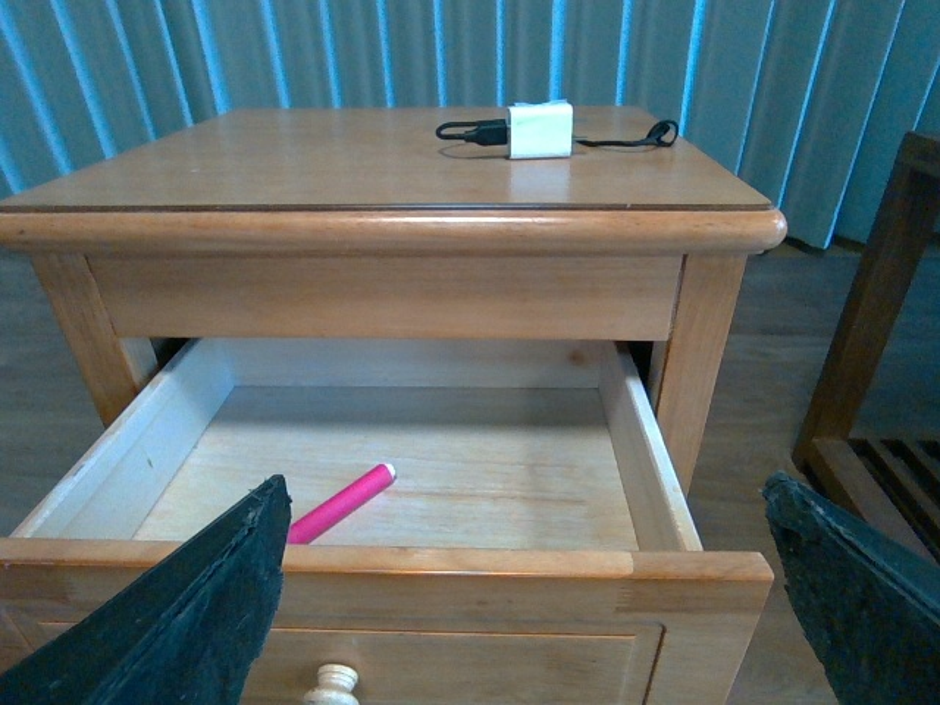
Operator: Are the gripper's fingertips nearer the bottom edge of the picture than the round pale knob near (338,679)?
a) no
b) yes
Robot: a
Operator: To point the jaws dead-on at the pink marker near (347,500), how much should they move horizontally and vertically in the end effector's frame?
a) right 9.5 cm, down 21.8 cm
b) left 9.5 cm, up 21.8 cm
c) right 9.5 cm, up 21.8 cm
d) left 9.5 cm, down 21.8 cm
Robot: d
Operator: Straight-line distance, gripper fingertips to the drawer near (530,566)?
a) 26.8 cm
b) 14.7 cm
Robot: b
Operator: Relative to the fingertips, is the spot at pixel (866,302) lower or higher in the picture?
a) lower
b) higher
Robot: b
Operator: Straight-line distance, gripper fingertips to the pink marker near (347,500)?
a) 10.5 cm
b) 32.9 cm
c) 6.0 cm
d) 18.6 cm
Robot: b
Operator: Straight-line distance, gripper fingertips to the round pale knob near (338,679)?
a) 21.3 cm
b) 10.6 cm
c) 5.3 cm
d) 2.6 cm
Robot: a
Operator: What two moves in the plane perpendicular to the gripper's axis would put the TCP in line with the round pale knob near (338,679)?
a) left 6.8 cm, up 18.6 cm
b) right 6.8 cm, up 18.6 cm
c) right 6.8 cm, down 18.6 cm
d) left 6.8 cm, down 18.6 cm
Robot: d
